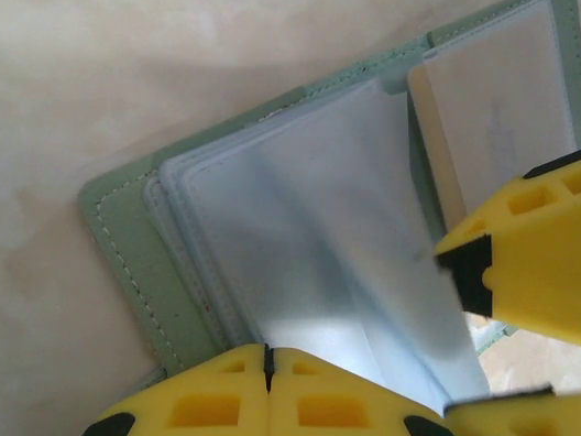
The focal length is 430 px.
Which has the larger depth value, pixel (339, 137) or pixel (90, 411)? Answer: pixel (339, 137)
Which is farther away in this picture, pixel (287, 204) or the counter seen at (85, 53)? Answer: pixel (287, 204)
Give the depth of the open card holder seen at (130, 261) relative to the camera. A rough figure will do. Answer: 9 centimeters
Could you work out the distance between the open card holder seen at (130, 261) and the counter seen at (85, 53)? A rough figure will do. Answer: 4 centimeters
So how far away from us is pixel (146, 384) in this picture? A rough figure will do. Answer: 9 centimeters
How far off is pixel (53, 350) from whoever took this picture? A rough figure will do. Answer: 8 centimeters
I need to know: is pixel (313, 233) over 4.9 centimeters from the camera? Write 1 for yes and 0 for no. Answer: 1
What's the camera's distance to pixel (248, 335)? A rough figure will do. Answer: 10 centimeters
